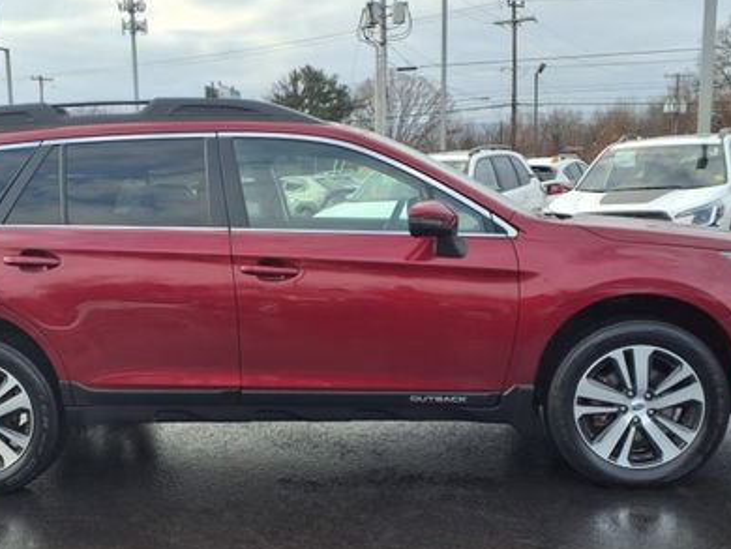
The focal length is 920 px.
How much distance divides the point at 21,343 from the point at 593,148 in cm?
7768

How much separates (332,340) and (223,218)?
777 millimetres

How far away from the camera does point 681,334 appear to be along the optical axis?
4409mm

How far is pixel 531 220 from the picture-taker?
4444 mm

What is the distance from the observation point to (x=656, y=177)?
35.6ft

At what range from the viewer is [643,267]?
436 cm

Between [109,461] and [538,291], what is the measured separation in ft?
8.23

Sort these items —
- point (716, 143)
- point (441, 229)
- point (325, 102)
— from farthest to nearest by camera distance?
point (325, 102), point (716, 143), point (441, 229)

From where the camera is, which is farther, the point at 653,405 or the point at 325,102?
the point at 325,102

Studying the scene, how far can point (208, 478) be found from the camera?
4.72m

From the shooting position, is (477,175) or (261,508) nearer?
(261,508)

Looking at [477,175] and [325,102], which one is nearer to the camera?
[477,175]

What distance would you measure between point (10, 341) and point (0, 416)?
1.22 feet

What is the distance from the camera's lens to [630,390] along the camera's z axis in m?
4.45

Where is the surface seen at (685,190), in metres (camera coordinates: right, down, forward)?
(3.45, -0.90, 10.31)

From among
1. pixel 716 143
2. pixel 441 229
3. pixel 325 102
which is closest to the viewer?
pixel 441 229

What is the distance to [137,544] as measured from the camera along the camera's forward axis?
386cm

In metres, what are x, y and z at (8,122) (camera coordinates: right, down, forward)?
(-1.82, -0.78, 4.65)

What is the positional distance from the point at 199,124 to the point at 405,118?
7498 centimetres

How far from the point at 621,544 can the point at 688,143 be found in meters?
8.30

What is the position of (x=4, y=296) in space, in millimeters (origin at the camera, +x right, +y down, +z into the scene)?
(-1715, 105, 4289)

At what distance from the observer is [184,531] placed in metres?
4.01

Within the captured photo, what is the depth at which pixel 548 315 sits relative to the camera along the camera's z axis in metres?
4.33
